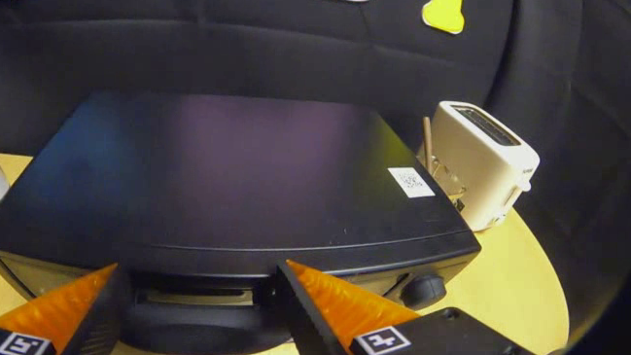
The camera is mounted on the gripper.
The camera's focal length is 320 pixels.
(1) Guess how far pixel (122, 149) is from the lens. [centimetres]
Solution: 19.8 cm.
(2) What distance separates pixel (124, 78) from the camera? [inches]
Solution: 17.9 in.
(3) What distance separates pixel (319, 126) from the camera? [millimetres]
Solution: 291 mm.
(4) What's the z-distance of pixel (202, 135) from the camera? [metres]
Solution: 0.238 m.
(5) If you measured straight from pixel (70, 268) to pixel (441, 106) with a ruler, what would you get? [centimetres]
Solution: 60.4 cm.
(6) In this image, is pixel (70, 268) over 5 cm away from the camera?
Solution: Yep.
